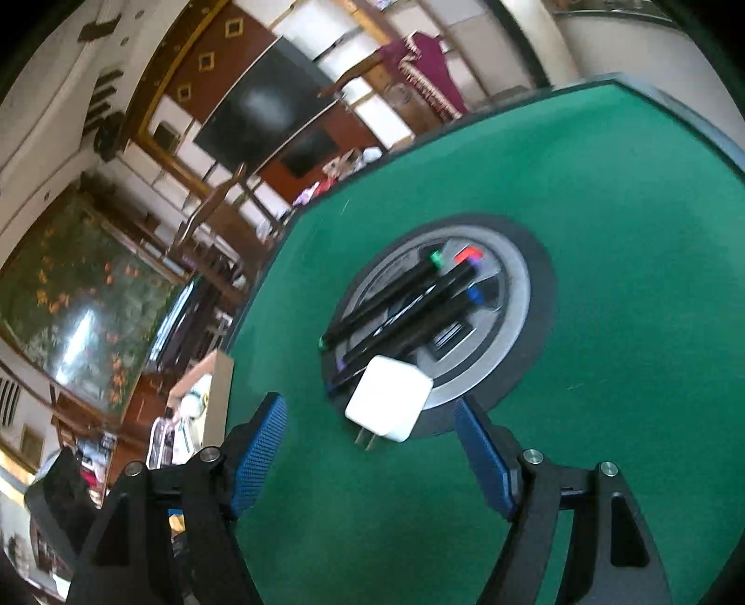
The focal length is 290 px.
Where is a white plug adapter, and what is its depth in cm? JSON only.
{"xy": [390, 404], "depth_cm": 17.3}
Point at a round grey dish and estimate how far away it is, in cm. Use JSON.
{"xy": [517, 297], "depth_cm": 18.3}
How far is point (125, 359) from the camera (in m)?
2.134
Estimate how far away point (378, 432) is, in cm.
17.4
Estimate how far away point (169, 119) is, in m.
1.687
